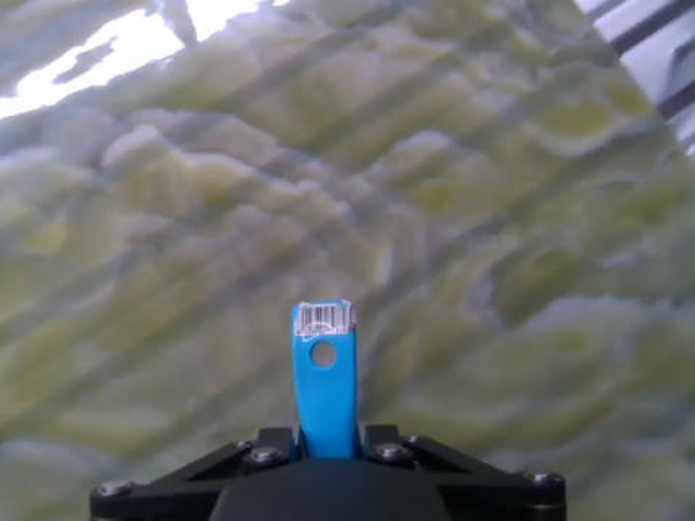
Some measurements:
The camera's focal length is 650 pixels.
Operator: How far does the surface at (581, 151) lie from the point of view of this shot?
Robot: Measured from the camera, the surface at (581, 151) is 31.8 cm away.
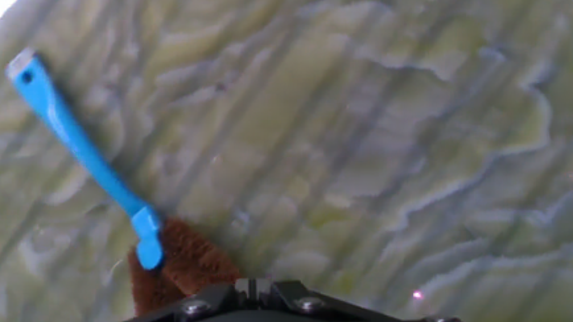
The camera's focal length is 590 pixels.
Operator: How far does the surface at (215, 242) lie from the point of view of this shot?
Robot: Measured from the camera, the surface at (215, 242) is 42.5 cm away.
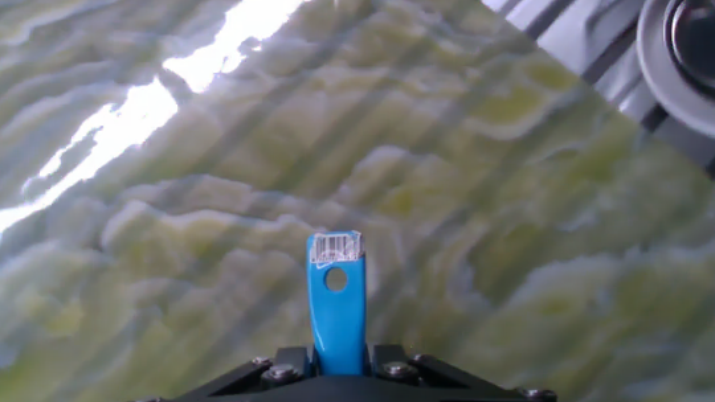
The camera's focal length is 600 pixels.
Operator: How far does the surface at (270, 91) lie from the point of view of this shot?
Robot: Measured from the camera, the surface at (270, 91) is 32.8 cm away.
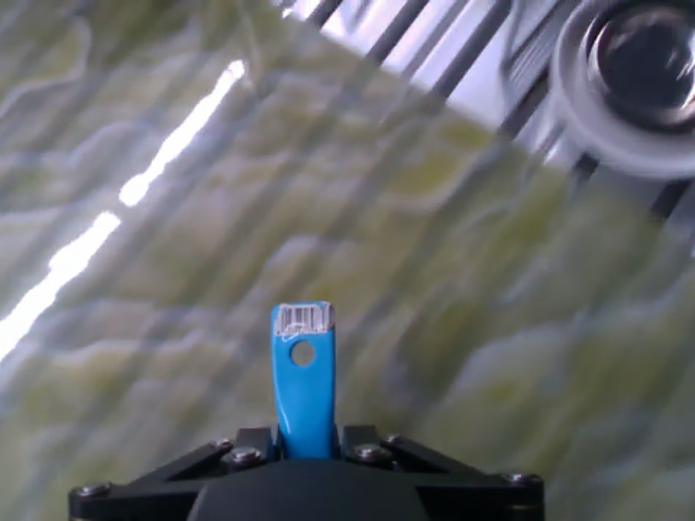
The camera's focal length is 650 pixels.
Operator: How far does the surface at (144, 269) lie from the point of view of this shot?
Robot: Measured from the camera, the surface at (144, 269) is 31.5 cm away.
